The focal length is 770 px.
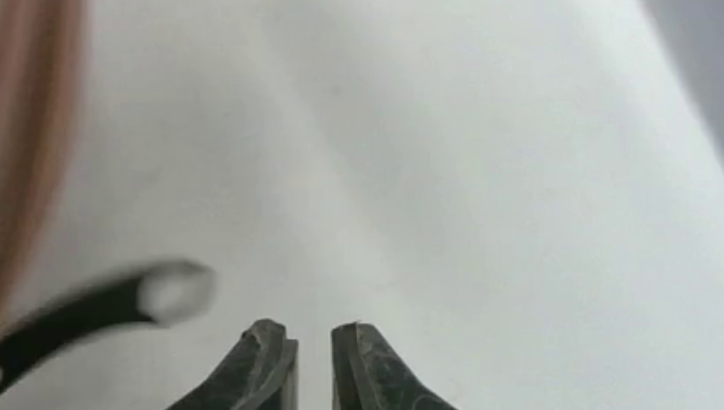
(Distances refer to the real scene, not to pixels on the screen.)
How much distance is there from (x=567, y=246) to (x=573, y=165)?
0.110 feet

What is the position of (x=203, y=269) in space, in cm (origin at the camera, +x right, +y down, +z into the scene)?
(-4.7, 1.9, 22.5)

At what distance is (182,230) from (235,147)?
3.3cm

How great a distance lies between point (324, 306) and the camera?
23.8 centimetres

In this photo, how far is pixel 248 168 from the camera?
0.241 metres

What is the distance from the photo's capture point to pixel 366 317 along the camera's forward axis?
0.797 ft

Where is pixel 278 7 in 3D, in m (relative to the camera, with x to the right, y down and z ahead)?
(-0.029, -0.067, 0.263)

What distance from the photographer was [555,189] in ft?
0.957

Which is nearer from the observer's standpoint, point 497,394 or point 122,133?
point 122,133

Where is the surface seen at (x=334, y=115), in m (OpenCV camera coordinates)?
(-0.010, -0.030, 0.260)

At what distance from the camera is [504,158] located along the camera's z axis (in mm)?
286

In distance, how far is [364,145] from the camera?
262mm

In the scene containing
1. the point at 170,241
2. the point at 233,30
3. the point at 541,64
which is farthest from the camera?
the point at 541,64

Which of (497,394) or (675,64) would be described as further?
(675,64)

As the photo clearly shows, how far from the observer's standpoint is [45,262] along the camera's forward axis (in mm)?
208

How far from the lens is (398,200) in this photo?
0.856 ft

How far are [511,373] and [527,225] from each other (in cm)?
5.5

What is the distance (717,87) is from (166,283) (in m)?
0.273

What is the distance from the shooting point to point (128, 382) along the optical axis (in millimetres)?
207

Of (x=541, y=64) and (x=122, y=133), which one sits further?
(x=541, y=64)

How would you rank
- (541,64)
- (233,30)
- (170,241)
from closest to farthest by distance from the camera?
(170,241) → (233,30) → (541,64)

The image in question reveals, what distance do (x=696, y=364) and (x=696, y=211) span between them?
2.52 inches

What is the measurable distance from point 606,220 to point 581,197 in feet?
0.045
